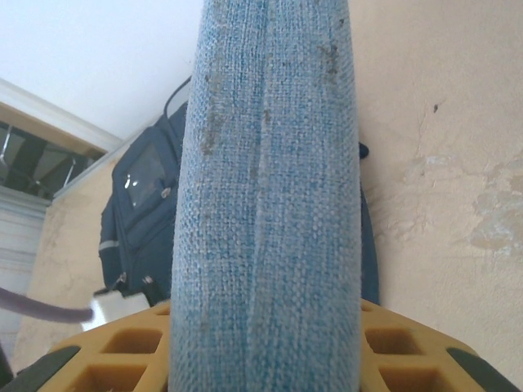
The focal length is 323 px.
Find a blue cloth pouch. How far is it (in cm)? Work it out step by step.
Location: (265, 164)
Edges: (178, 194), (360, 197)
Apparent size = √((360 − 178)² + (197 − 194)²) = 182 px
True size ≈ 3.1 cm
Distance = focal length × true size / apparent size = 323 × 3.1 / 182 = 5.5 cm
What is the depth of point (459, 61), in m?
0.311
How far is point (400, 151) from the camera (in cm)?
31.8
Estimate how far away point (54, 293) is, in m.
0.657
